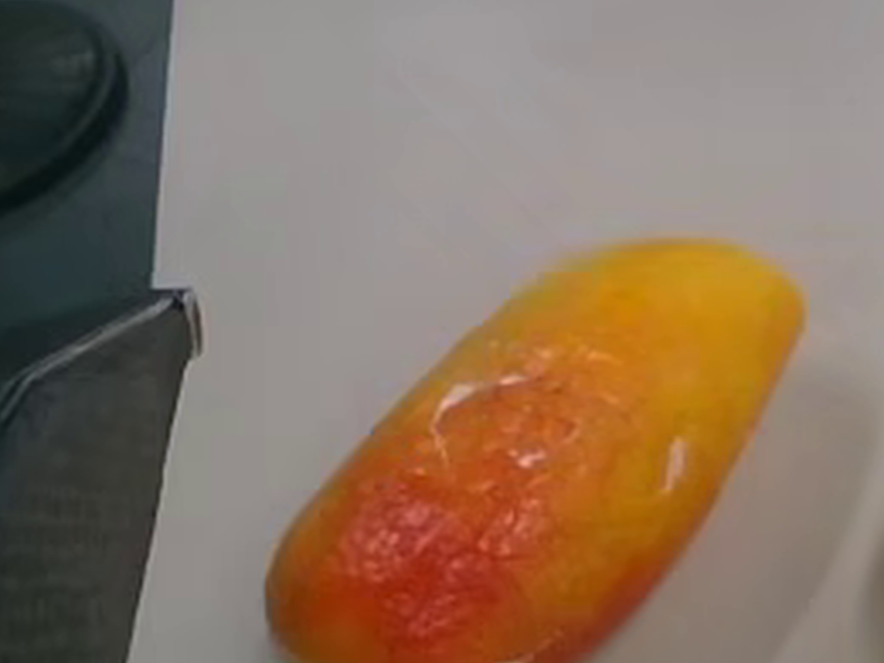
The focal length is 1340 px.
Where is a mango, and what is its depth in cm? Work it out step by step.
Position in the image: (511, 508)
Edge pixels: (430, 372), (648, 591)
Apparent size = √((648 - 430)² + (591 - 372)²) = 309 px
Real size ≈ 5.1 cm
Depth = focal length × real size / apparent size = 1340 × 5.1 / 309 = 22.1 cm
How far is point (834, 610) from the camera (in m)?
0.234
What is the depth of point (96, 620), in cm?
7.9
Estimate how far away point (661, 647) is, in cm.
23.3
